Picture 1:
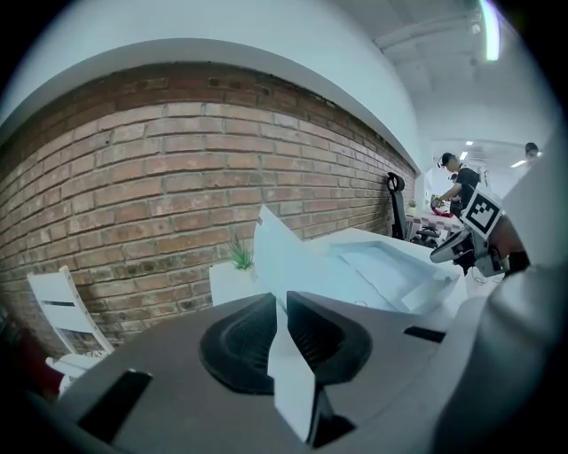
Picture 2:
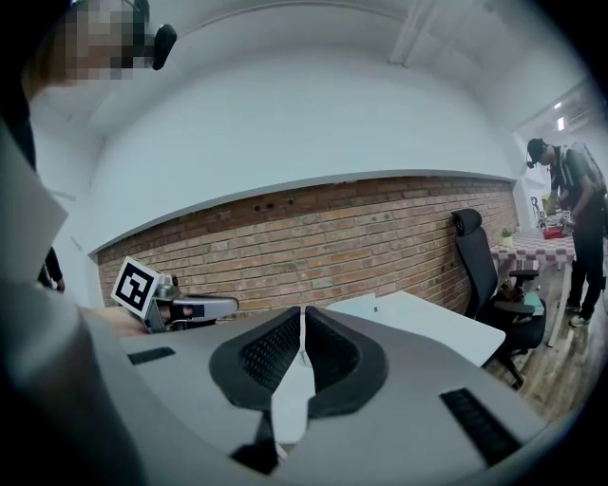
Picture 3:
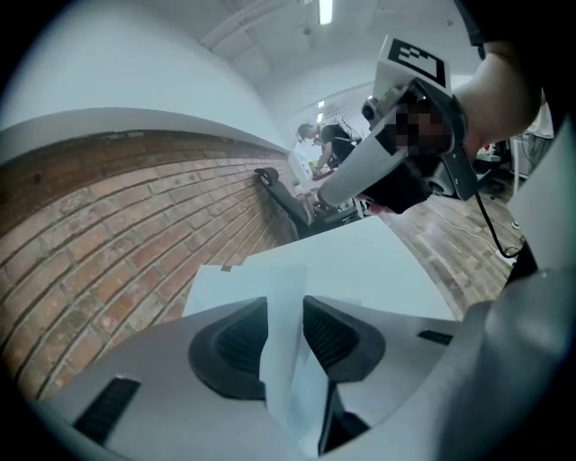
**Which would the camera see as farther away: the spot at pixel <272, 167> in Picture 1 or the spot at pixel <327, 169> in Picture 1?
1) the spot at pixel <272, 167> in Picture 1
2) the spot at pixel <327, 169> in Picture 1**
2) the spot at pixel <327, 169> in Picture 1

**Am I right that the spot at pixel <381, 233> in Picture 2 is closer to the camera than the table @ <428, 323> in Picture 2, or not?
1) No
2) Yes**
1) No

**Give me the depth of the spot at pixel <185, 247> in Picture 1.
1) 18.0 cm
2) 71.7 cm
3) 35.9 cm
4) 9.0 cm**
3) 35.9 cm

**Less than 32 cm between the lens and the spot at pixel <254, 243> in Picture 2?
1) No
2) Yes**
1) No

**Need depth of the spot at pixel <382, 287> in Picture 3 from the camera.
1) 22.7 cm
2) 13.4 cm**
1) 22.7 cm

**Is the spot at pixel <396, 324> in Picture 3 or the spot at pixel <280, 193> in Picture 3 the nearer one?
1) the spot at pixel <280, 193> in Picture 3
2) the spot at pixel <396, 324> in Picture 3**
2) the spot at pixel <396, 324> in Picture 3

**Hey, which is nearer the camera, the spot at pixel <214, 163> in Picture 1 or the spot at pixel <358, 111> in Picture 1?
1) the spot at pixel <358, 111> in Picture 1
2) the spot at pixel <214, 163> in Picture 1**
2) the spot at pixel <214, 163> in Picture 1

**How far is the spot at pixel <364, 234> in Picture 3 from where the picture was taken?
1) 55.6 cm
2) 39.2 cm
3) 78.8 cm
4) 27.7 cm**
2) 39.2 cm

